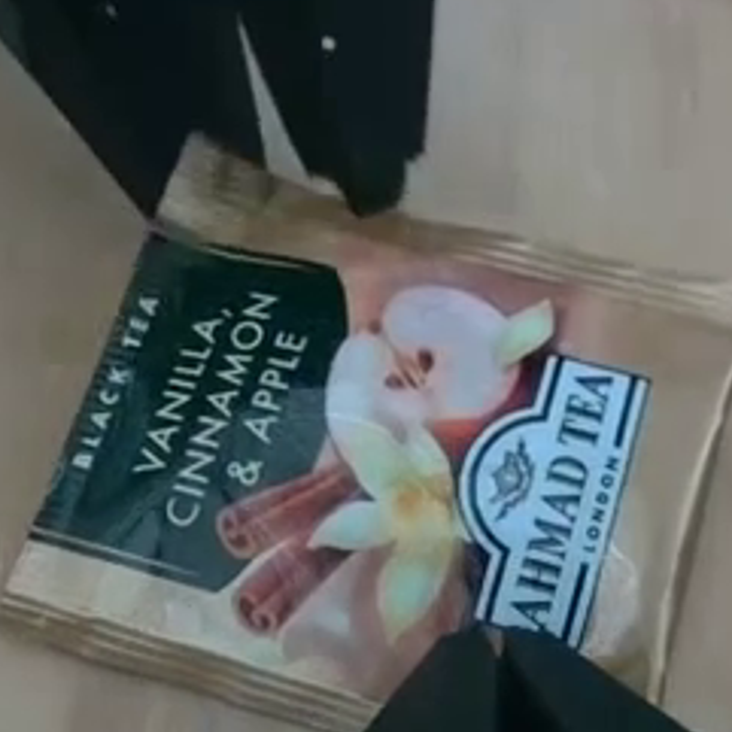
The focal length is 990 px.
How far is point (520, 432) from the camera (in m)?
0.119
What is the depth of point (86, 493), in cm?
12.3
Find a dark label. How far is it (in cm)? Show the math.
Position in the image: (189, 384)
Endpoints: (147, 568), (266, 256)
Apparent size = √((266 − 147)² + (568 − 256)²) = 334 px
Actual size ≈ 4.3 cm
Depth = focal length × actual size / apparent size = 990 × 4.3 / 334 = 12.7 cm
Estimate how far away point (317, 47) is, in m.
0.121
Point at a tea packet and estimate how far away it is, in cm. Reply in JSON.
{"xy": [359, 448], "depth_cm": 12.1}
